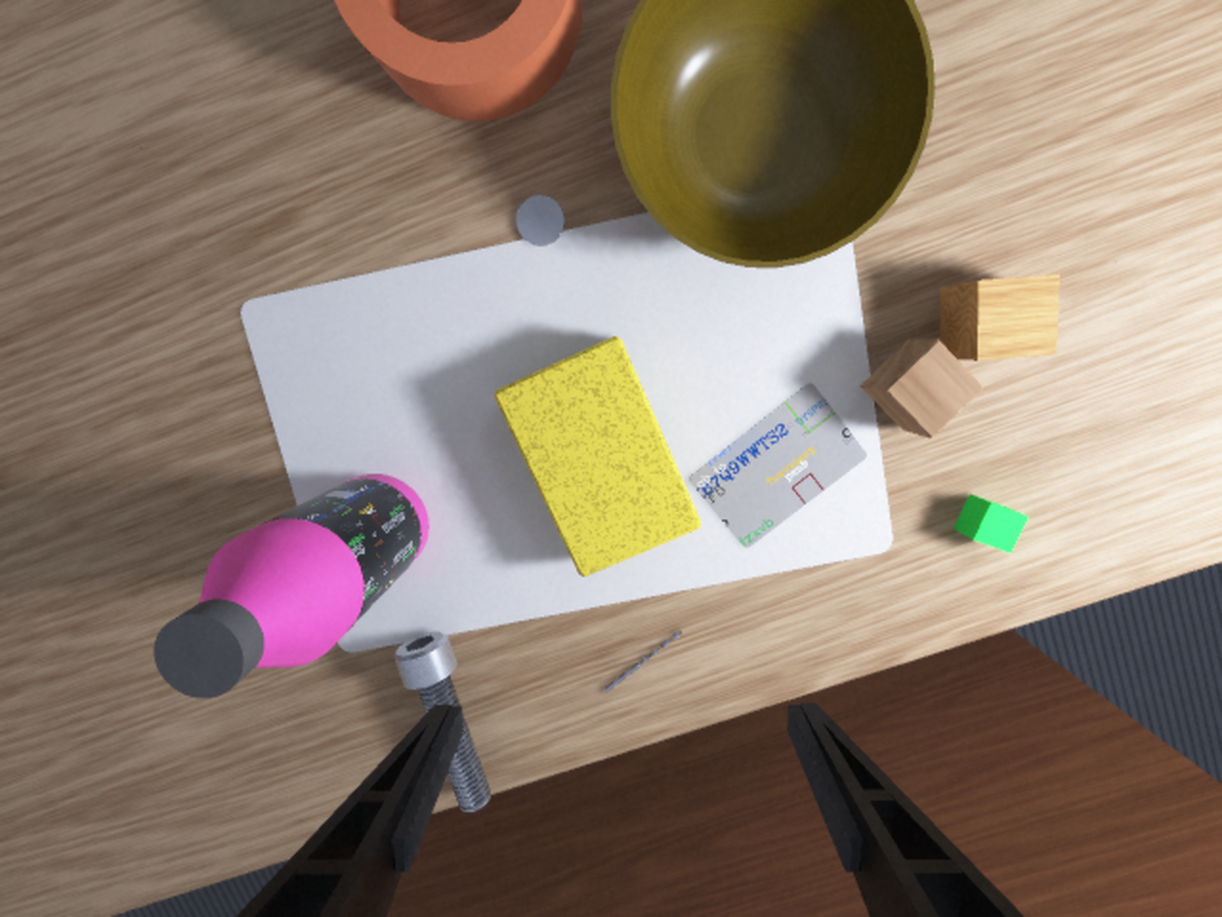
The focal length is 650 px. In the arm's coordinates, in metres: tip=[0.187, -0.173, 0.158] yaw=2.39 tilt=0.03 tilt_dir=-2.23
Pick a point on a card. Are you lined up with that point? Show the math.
Card: pixel (778, 465)
Spot straight below the gripper: (622, 481)
Offset right in the picture ~ 0.086 m
Offset up in the picture ~ 0.001 m
Picture right, in the arm's axes = (cos(yaw), sin(yaw)) = (cos(2.39), sin(2.39)) = (-0.731, 0.683)
Picture up, in the arm's axes = (-sin(yaw), cos(yaw)) = (-0.683, -0.731)
Move = offset right * picture right + offset up * picture up = 0.086 * (-0.731, 0.683) + 0.001 * (-0.683, -0.731) = (-0.064, 0.058) m
Goal = tip + move = (0.187, -0.173) + (-0.064, 0.058) = (0.123, -0.115) m
Length of the move = sqrt((-0.064)**2 + 0.058**2) = 0.086 m
Lined up (within 0.02 m)? 0.086 >= 0.02, so no
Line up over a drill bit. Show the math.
Drill bit: pixel (640, 663)
Spot straight below the gripper: (622, 481)
Offset right in the picture ~ 0.009 m
Offset up in the picture ~ -0.116 m
Picture right, in the arm's axes = (cos(yaw), sin(yaw)) = (cos(2.39), sin(2.39)) = (-0.731, 0.683)
Picture up, in the arm's axes = (-sin(yaw), cos(yaw)) = (-0.683, -0.731)
Move = offset right * picture right + offset up * picture up = 0.009 * (-0.731, 0.683) + (-0.116) * (-0.683, -0.731) = (0.073, 0.091) m
Goal = tip + move = (0.187, -0.173) + (0.073, 0.091) = (0.260, -0.082) m
Length of the move = sqrt(0.073**2 + 0.091**2) = 0.117 m
Lined up before moving (within 0.02 m)? 0.117 >= 0.02, so no
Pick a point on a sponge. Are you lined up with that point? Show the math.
Sponge: pixel (598, 457)
Spot straight below the gripper: (622, 481)
Offset right in the picture ~ -0.012 m
Offset up in the picture ~ 0.013 m
Picture right, in the arm's axes = (cos(yaw), sin(yaw)) = (cos(2.39), sin(2.39)) = (-0.731, 0.683)
Picture up, in the arm's axes = (-sin(yaw), cos(yaw)) = (-0.683, -0.731)
Move = offset right * picture right + offset up * picture up = -0.012 * (-0.731, 0.683) + 0.013 * (-0.683, -0.731) = (0.000, -0.018) m
Goal = tip + move = (0.187, -0.173) + (0.000, -0.018) = (0.187, -0.191) m
Length of the move = sqrt(0.000**2 + (-0.018)**2) = 0.018 m
Lined up (within 0.02 m)? 0.018 < 0.02, so yes
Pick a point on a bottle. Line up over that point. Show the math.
Bottle: pixel (293, 585)
Spot straight below the gripper: (622, 481)
Offset right in the picture ~ -0.124 m
Offset up in the picture ~ -0.018 m
Picture right, in the arm's axes = (cos(yaw), sin(yaw)) = (cos(2.39), sin(2.39)) = (-0.731, 0.683)
Picture up, in the arm's axes = (-sin(yaw), cos(yaw)) = (-0.683, -0.731)
Move = offset right * picture right + offset up * picture up = -0.124 * (-0.731, 0.683) + (-0.018) * (-0.683, -0.731) = (0.103, -0.072) m
Goal = tip + move = (0.187, -0.173) + (0.103, -0.072) = (0.290, -0.245) m
Length of the move = sqrt(0.103**2 + (-0.072)**2) = 0.126 m
Lined up before moving (within 0.02 m)? 0.126 >= 0.02, so no
